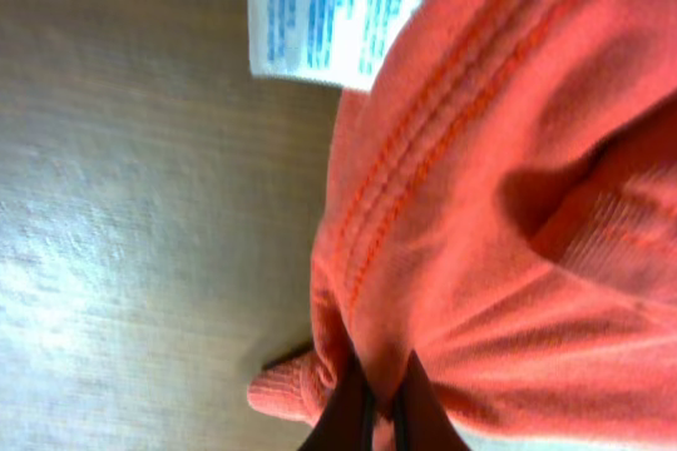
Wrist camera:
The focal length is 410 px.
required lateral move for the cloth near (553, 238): right
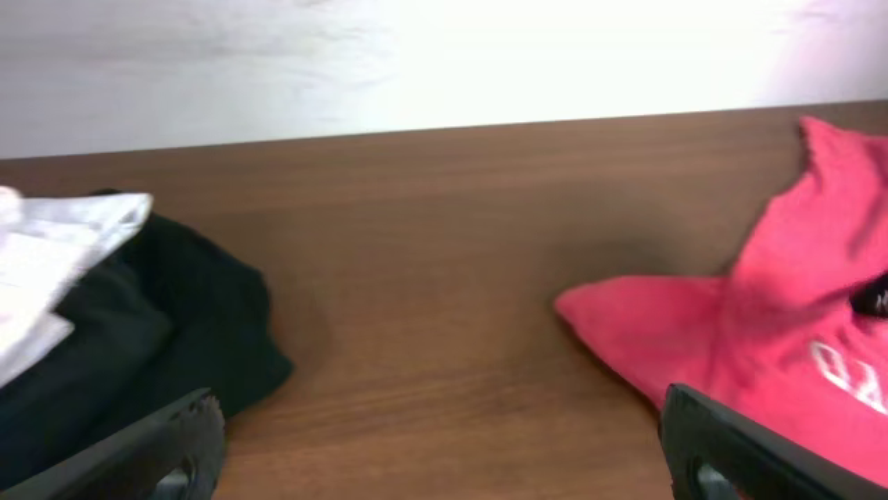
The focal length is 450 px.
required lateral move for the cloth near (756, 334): right
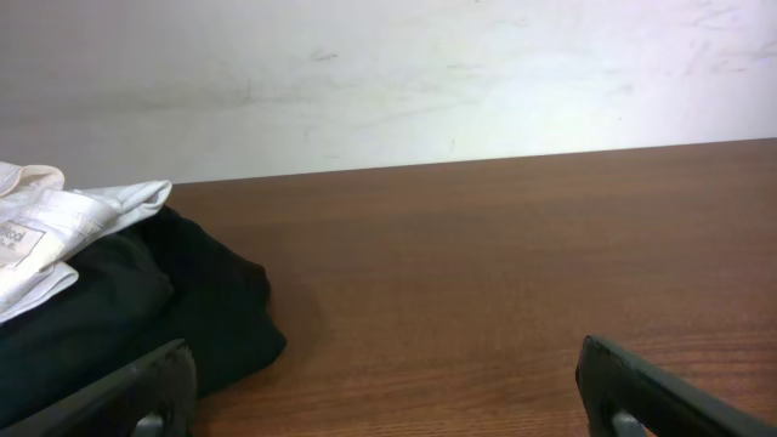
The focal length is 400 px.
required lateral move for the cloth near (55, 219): left
